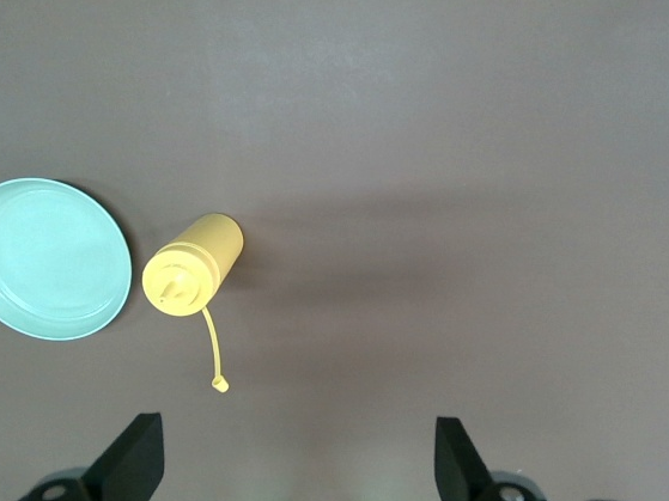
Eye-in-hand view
> How far does the camera sit from the spot at 567,243?
Approximately 0.571 m
> Has the mint-green plate at 41,258 got more than 0.4 m of space between it and the camera? Return a boolean.
True
> Is the yellow bottle at 192,279 further back in the scene than the spot at 178,447? Return a boolean.
False
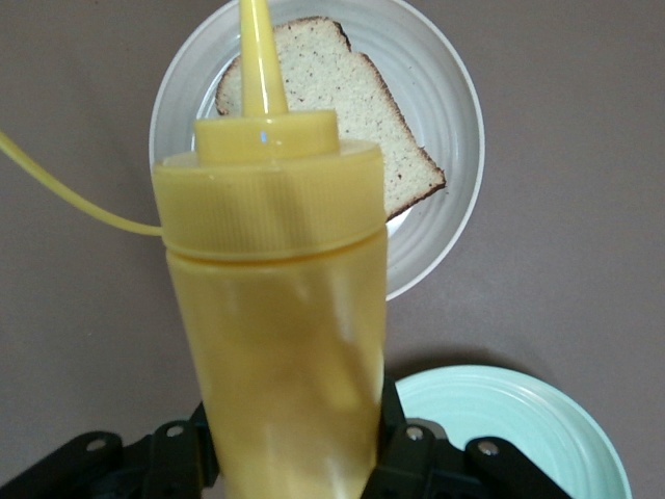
> How far does the camera sit from the bottle at 276,312?
Approximately 0.087 m
> Has the spot at 532,152 got more than 0.12 m of space between it and the camera? Return a boolean.
True
> Is the spot at 602,94 further back in the scene than the spot at 18,481? Return a boolean.
True
